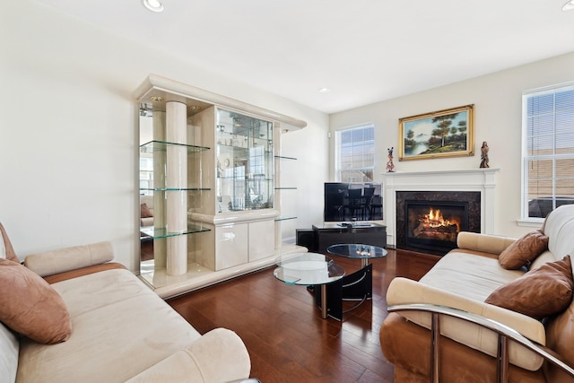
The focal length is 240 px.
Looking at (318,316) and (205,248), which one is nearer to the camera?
(318,316)

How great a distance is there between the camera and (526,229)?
3.19 meters

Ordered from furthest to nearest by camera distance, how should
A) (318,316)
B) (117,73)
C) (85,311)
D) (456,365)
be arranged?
(117,73) > (318,316) > (85,311) > (456,365)

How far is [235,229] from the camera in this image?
2.97 m

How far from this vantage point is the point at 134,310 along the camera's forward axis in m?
1.33

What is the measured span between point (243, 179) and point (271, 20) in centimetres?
187

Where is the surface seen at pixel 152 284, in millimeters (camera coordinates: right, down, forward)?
(-1325, 915, 2346)

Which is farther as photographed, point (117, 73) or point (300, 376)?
point (117, 73)

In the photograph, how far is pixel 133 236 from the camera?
2639mm

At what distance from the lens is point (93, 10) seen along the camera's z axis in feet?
7.14

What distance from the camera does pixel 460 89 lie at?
3.68m

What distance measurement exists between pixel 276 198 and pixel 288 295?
1.49m

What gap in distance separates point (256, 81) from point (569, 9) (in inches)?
133

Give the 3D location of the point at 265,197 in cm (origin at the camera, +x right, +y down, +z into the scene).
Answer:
(-32, 9, 351)

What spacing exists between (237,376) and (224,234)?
211 cm

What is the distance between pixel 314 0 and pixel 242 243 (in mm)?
2631

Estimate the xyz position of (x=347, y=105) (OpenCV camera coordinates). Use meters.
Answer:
(1.19, -1.70, 4.71)

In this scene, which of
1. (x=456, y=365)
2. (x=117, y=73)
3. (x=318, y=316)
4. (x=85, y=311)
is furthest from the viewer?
(x=117, y=73)

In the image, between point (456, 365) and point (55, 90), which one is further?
point (55, 90)

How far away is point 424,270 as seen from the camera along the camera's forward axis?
3178 millimetres

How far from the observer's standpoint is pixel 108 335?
112 cm

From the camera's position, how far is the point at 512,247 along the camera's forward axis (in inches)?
80.8

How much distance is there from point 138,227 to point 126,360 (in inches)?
79.4
